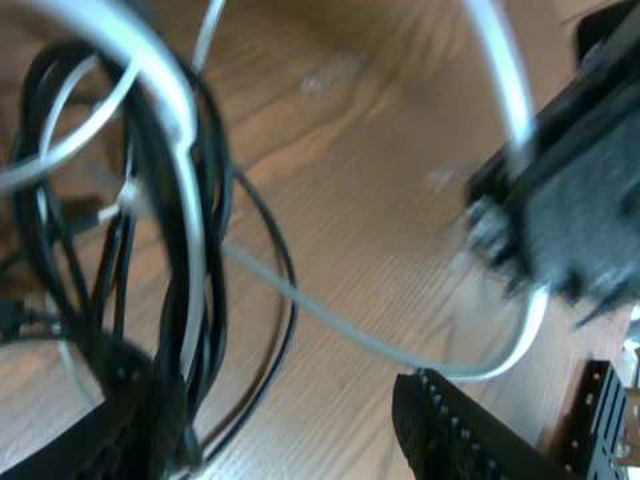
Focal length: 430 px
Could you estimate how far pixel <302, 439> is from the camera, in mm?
259 mm.

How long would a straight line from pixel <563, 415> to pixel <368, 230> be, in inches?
13 in.

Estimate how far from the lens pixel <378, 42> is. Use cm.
37 cm.

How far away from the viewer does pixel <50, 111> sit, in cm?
19 cm.

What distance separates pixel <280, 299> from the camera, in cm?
27 cm.

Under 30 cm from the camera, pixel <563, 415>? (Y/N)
N.

